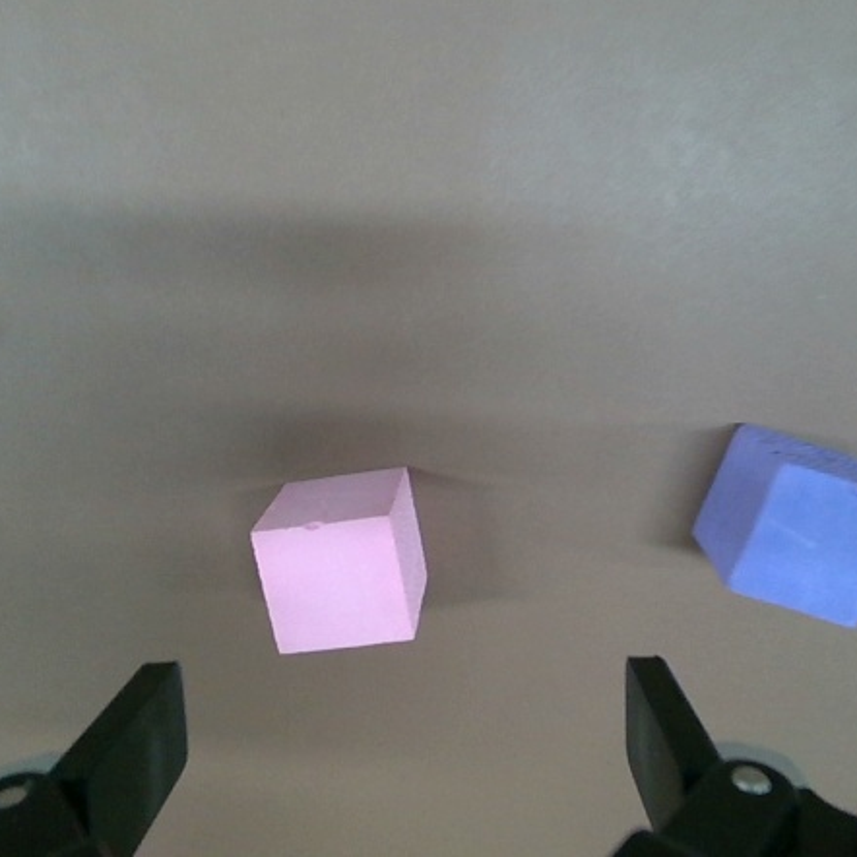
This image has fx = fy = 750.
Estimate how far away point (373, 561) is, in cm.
31.3
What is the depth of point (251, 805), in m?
0.425
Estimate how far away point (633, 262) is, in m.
0.332
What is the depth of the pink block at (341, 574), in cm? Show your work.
Physical size ≈ 7.6 cm
Endpoints: (327, 479), (352, 646)
Apparent size = sqrt((352 - 327)^2 + (646 - 479)^2) = 169 px
Depth = focal length * physical size / apparent size = 750 * 7.6 / 169 = 33.7 cm
